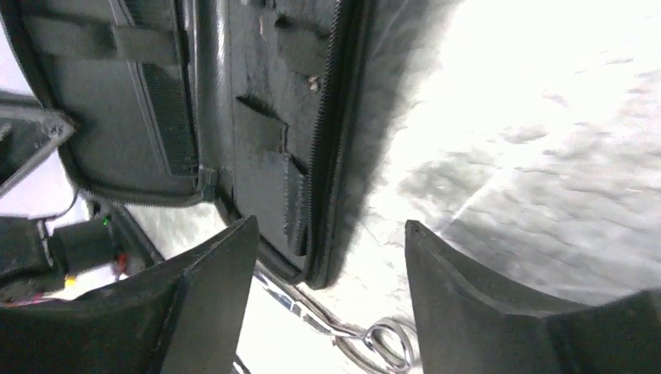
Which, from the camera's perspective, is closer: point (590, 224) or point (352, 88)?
point (590, 224)

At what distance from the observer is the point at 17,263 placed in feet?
1.285

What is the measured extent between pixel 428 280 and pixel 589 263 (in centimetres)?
5.7

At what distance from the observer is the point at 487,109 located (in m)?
0.130

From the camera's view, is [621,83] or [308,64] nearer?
[621,83]

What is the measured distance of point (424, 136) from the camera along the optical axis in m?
0.150

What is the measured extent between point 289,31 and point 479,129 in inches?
3.48

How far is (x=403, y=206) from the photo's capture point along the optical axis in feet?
0.543

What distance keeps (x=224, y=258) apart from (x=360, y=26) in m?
0.092

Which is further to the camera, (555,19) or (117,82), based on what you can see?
(117,82)

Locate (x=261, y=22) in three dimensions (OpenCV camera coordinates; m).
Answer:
(-0.032, -0.076, 0.173)

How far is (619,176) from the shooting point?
0.350ft

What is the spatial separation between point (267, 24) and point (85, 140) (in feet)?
0.521

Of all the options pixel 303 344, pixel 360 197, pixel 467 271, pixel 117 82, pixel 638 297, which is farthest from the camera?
pixel 303 344

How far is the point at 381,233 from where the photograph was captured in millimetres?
179

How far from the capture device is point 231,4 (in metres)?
0.188

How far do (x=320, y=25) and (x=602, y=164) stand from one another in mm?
107

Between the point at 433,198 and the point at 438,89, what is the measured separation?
0.144 feet

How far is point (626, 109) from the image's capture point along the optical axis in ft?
0.335

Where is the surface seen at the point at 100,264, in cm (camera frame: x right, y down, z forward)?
(-28.1, 9.5, 46.7)

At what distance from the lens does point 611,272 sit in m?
0.113

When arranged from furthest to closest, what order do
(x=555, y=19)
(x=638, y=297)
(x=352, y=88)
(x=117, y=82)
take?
(x=117, y=82) → (x=352, y=88) → (x=555, y=19) → (x=638, y=297)

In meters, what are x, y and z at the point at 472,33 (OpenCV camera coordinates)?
(0.050, -0.054, 0.128)
